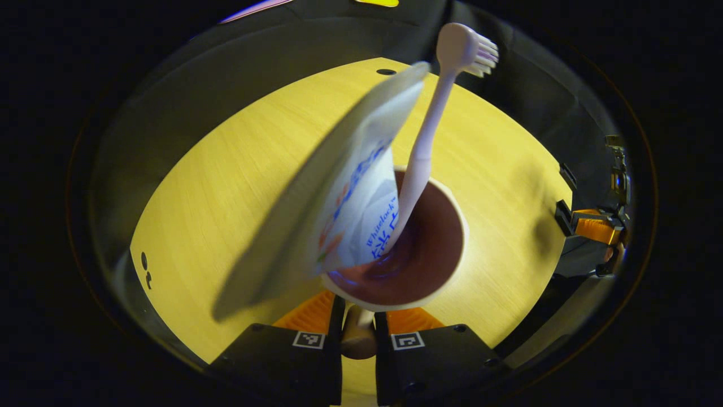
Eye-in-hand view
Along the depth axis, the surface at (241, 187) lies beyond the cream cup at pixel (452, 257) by sixteen centimetres.
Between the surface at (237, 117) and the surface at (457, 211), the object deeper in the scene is the surface at (237, 117).
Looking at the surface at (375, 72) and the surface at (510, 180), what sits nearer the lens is the surface at (510, 180).
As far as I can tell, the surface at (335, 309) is ten centimetres from the camera.
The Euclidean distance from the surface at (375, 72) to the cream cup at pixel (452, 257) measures fifty-two centimetres.
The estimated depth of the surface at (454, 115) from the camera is thirty centimetres.
